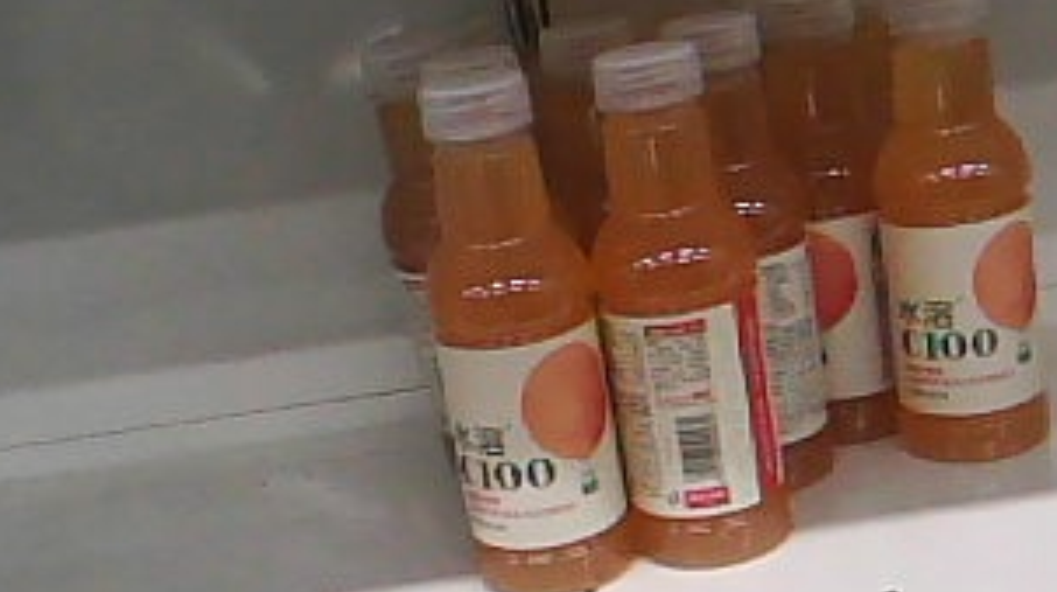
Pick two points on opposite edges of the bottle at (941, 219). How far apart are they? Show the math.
Real size ≈ 5.7 cm
Edge pixels: (882, 224), (1025, 212)
Apparent size = √((1025 − 882)² + (224 − 212)²) = 144 px
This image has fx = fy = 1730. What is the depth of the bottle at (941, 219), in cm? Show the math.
Distance from the camera = focal length × real size ÷ apparent size = 1730 × 5.7 ÷ 144 = 68.5 cm
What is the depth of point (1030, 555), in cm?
64.8
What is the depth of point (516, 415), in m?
0.642
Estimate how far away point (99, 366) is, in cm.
87.3
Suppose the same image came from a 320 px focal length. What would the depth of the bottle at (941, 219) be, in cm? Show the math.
Distance from the camera = focal length × real size ÷ apparent size = 320 × 5.7 ÷ 144 = 12.7 cm
